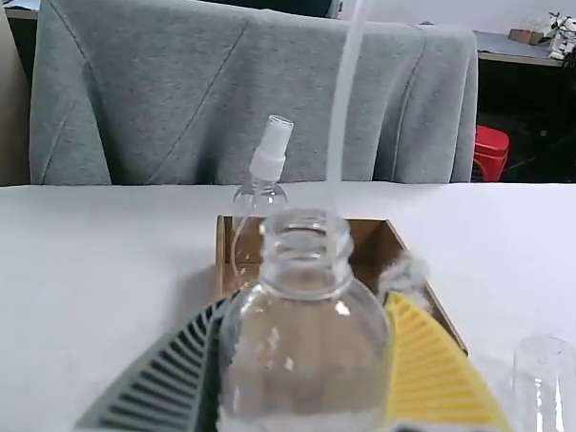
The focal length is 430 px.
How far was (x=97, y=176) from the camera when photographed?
495mm

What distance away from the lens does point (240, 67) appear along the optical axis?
1.453 feet

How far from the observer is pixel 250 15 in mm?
419

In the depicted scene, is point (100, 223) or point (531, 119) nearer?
point (100, 223)

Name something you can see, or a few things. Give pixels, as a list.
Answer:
- open-necked clear bottle (304,346)

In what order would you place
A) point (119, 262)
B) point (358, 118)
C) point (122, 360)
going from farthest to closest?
point (358, 118) > point (119, 262) > point (122, 360)

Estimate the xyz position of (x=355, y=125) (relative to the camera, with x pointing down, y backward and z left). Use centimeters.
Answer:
(-10.8, -50.9, -8.0)

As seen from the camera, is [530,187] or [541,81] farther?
[541,81]

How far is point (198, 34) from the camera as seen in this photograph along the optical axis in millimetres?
419

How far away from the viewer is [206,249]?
1.377ft

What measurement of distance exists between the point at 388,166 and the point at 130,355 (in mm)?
395

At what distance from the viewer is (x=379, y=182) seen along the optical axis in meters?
0.572

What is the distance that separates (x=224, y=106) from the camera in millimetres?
470

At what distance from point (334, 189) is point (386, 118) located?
0.107m

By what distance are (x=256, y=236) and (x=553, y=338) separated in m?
0.263

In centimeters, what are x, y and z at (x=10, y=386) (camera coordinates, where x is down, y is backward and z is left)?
(11.0, -27.9, 17.9)

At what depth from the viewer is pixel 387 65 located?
47.1 cm

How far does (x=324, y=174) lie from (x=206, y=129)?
0.159 meters
